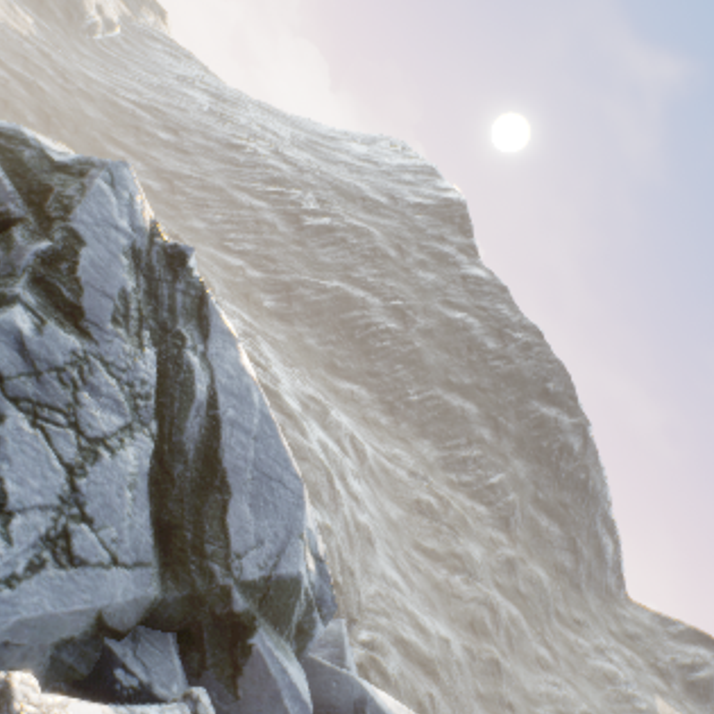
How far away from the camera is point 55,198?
17389 mm

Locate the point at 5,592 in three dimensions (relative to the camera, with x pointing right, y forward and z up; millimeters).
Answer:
(-5617, 11814, -3721)

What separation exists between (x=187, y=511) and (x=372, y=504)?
4439 centimetres

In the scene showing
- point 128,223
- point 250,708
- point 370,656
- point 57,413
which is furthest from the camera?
point 370,656

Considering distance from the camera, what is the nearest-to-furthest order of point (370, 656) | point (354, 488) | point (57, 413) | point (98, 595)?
point (98, 595) < point (57, 413) < point (370, 656) < point (354, 488)

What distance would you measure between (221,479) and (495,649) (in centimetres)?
4977

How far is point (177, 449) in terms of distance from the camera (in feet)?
56.2

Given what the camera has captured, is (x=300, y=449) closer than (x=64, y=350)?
No

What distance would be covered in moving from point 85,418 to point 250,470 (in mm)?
4973

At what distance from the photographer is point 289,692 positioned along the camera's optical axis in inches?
657

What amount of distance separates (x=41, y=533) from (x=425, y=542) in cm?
5445

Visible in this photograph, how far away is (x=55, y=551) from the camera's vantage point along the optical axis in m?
13.0

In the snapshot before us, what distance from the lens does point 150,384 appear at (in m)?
16.6

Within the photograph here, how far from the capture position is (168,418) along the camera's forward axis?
17.2 meters

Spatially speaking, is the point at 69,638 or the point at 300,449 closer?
the point at 69,638

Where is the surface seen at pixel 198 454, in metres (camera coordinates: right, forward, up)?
(-3.83, 17.57, -2.28)

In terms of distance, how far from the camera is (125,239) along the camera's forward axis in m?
17.6

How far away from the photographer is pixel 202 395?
17.8 m

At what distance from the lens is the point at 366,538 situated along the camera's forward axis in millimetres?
51901

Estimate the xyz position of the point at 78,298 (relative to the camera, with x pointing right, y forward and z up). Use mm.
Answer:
(-6081, 15767, 1327)

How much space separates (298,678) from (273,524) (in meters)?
3.63

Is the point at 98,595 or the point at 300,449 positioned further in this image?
the point at 300,449

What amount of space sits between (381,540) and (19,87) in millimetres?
58590
